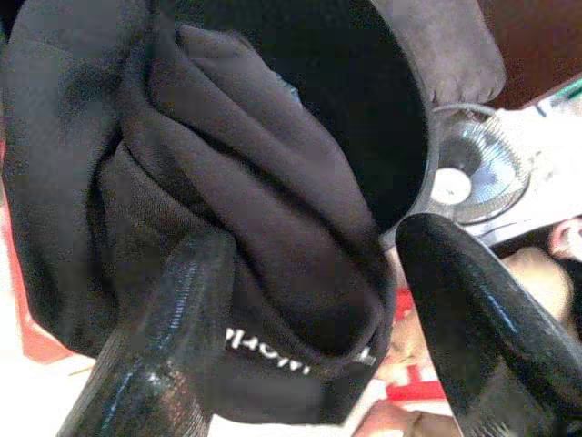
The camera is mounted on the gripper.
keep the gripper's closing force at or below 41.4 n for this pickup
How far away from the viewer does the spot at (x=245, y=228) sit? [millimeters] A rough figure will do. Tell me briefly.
105 mm, roughly.

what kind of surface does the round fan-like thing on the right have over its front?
a see-through mesh or grille

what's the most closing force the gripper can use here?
41.4 n

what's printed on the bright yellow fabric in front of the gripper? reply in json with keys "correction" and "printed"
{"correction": "the fabric is black, not bright yellow", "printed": "white lettering"}

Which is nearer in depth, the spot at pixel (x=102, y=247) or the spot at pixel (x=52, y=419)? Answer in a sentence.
The spot at pixel (x=102, y=247) is nearer the lens.

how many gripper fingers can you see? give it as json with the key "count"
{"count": 2}

